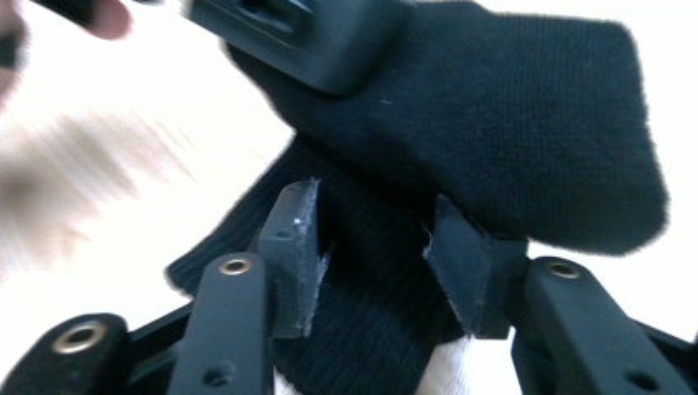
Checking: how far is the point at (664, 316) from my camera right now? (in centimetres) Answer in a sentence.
Looking through the camera, the point at (664, 316) is about 10.7 cm away.
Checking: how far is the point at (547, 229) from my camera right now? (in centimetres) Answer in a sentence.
Looking through the camera, the point at (547, 229) is about 6.6 cm away.
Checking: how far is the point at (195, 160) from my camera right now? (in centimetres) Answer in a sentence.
Looking through the camera, the point at (195, 160) is about 14.8 cm away.
